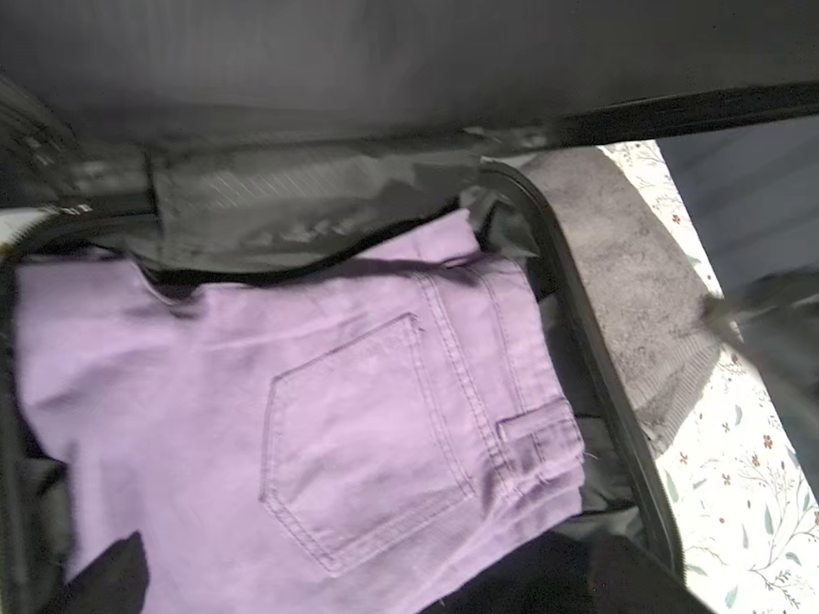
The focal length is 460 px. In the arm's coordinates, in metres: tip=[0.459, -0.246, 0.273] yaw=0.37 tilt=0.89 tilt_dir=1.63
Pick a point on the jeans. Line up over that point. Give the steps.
Jeans: pixel (278, 431)
Going straight down, the gripper lands at: (241, 521)
Error right in the picture ≈ 0.018 m
Error up in the picture ≈ 0.048 m
Picture right, in the arm's axes = (cos(yaw), sin(yaw)) = (cos(0.37), sin(0.37)) = (0.932, 0.362)
Picture up, in the arm's axes = (-sin(yaw), cos(yaw)) = (-0.362, 0.932)
Move = error right · picture right + error up · picture up = 0.018 · (0.932, 0.362) + 0.048 · (-0.362, 0.932) = (-0.001, 0.051) m
New position = tip + move = (0.459, -0.246) + (-0.001, 0.051) = (0.458, -0.195) m
Length of the move = √((-0.001)² + 0.051²) = 0.051 m
Lined up before moving (within 0.02 m)? 0.051 ≥ 0.02, so no
